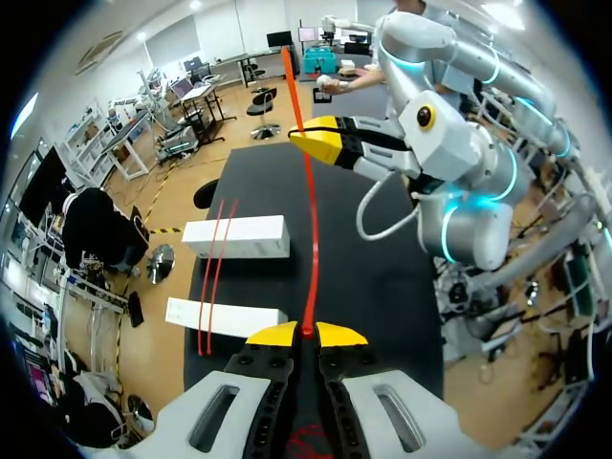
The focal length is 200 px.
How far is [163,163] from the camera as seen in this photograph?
7.221 feet

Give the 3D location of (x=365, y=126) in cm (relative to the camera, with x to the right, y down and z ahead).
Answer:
(5.8, -11.5, 18.4)

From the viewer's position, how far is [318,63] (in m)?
1.310

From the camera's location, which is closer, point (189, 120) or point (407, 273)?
point (407, 273)

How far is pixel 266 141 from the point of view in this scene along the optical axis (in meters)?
2.138

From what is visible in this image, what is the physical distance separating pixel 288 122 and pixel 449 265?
7.853 ft

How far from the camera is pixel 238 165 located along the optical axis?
2.473 feet

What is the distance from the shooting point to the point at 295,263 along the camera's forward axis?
533 mm

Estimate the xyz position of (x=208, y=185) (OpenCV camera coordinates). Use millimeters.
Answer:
(-489, -244, 870)

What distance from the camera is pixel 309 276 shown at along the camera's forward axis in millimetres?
512

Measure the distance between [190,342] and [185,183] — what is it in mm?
2034

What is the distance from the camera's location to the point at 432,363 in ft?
1.202

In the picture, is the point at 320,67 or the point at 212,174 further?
the point at 212,174

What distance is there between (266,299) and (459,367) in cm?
137.1

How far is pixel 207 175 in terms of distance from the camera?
1.932 m

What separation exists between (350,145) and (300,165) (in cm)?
58.6

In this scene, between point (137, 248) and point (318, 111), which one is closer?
point (137, 248)
